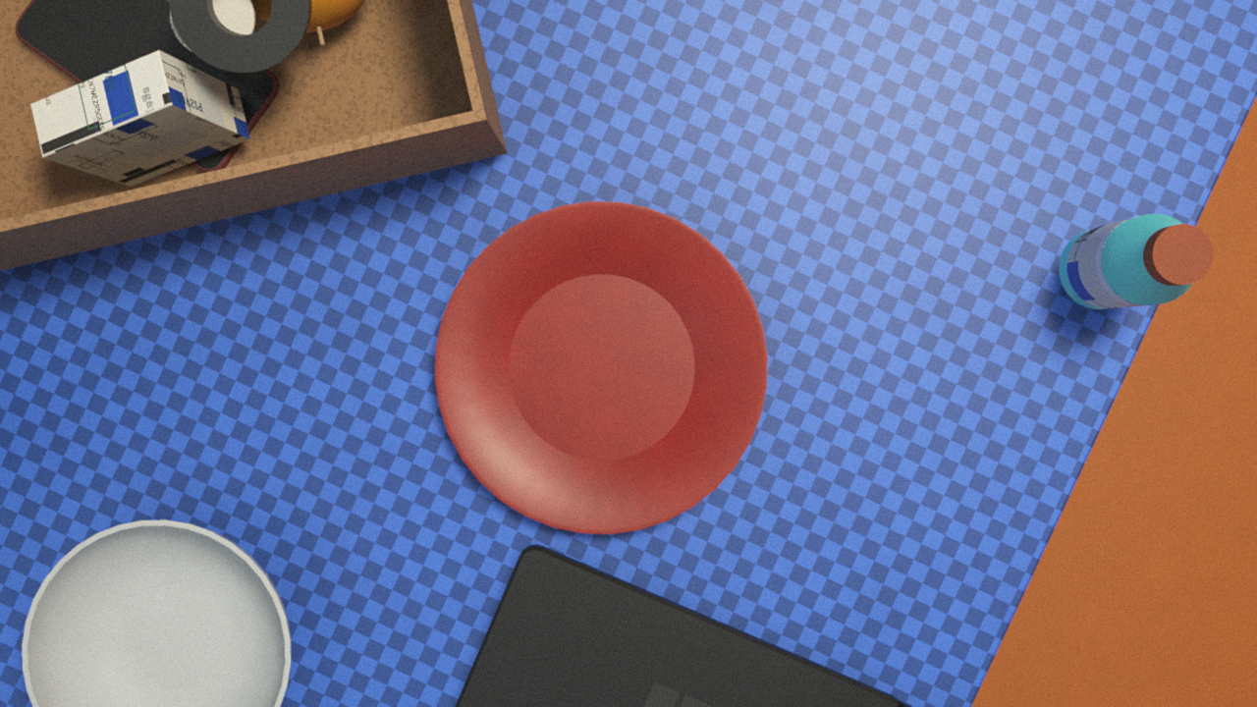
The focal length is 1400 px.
Operator: please estimate depth for the plate at (601, 367)
A. 81 cm
B. 130 cm
C. 50 cm
Robot: A
Operator: Distance of the box at (139, 120) from the lens?
A. 72 cm
B. 16 cm
C. 33 cm
D. 7 cm
Robot: A
Operator: Estimate depth: the bowl at (157, 624).
A. 46 cm
B. 142 cm
C. 81 cm
Robot: C
Operator: What's the camera's distance to the bottle at (1134, 262)?
A. 22 cm
B. 48 cm
C. 32 cm
D. 71 cm
Robot: D
Operator: Depth estimate for pixel (1219, 222), please.
A. 45 cm
B. 155 cm
C. 83 cm
Robot: B
Operator: Find the distance between pixel (219, 654) and the bowl at (157, 624).
A. 36 cm
B. 8 cm
C. 4 cm
D. 17 cm
Robot: C
Operator: How far away does pixel (151, 62) sit from the point where this was shot?
A. 37 cm
B. 72 cm
C. 10 cm
D. 19 cm
Robot: B
